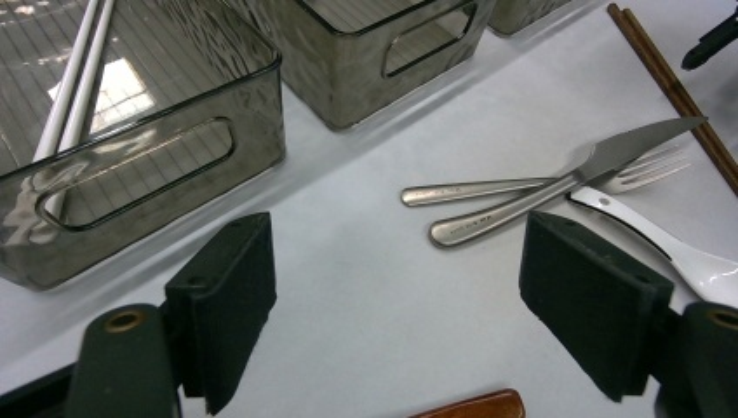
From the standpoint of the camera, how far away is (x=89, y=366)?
0.054 metres

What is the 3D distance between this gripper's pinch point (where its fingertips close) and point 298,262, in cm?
11.0

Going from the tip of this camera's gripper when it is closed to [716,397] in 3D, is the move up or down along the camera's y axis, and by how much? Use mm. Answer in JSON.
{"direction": "down", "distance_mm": 18}

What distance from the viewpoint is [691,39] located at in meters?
0.362

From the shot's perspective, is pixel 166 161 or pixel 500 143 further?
pixel 500 143

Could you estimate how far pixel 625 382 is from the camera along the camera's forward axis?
0.231ft

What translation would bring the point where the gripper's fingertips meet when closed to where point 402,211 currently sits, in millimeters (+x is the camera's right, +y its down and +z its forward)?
(11, -6, 120)

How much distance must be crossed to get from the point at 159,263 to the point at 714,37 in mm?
406

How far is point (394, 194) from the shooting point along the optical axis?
239 millimetres

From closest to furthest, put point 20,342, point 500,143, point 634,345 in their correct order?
point 634,345 → point 20,342 → point 500,143

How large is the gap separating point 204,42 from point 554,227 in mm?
257

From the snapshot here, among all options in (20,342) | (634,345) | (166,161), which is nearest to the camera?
(634,345)

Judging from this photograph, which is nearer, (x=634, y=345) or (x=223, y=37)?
(x=634, y=345)

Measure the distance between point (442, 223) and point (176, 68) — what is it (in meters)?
0.215

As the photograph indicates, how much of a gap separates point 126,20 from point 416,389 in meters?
0.327

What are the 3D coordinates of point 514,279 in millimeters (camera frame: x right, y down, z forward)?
(85, 41, 220)

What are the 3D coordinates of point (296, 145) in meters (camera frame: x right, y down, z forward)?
(-0.047, -0.042, 0.248)

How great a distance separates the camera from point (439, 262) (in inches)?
8.67

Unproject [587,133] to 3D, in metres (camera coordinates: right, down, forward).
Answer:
(0.166, -0.058, 0.285)

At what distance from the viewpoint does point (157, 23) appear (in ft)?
0.939

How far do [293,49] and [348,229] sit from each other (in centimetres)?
11.7

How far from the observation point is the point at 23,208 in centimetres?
14.3

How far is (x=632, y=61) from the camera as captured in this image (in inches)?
13.22

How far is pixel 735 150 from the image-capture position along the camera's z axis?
0.294 meters

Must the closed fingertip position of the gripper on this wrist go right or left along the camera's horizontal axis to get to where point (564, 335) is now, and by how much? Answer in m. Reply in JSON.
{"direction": "right", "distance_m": 0.035}

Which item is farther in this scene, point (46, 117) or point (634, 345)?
point (46, 117)

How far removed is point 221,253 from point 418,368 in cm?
14.3
